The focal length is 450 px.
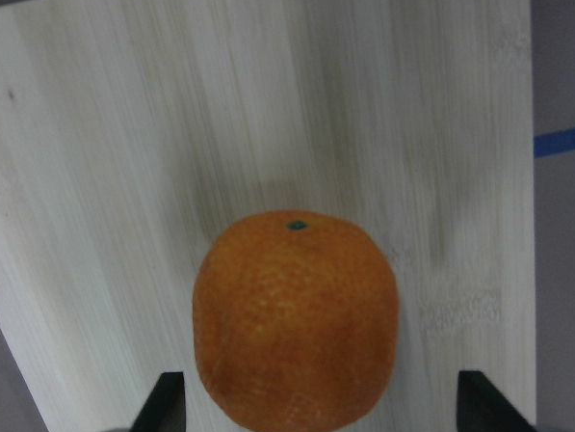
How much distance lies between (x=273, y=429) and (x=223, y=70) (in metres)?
0.126

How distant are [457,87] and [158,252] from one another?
0.453 ft

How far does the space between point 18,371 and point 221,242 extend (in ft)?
0.465

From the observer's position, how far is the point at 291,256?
138 mm

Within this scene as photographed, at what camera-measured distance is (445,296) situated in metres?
0.203

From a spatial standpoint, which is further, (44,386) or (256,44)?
(44,386)

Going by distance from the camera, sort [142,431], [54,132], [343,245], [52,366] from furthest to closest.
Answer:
[52,366] → [54,132] → [343,245] → [142,431]

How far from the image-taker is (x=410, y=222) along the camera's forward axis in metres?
0.191

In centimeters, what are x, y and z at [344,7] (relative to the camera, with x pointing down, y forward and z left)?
(-7.7, 16.5, -2.1)

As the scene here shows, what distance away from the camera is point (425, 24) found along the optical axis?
6.63 inches

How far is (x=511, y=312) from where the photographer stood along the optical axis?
0.684 feet

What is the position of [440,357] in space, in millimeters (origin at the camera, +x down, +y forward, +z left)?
(67, 213, -73)

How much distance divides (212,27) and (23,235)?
0.115m

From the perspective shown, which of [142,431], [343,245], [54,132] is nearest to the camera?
[142,431]

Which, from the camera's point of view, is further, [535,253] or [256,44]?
[535,253]

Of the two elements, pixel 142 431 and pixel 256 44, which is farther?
pixel 256 44

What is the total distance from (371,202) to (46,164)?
0.433ft

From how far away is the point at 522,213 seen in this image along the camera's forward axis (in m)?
0.193

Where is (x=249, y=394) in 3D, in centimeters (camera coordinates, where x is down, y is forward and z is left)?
(5.3, 13.2, 1.1)

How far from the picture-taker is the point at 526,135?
0.183 metres

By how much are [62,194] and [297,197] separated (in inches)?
3.76

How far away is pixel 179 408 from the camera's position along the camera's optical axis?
13.9 centimetres

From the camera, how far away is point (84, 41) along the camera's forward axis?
16.5 centimetres
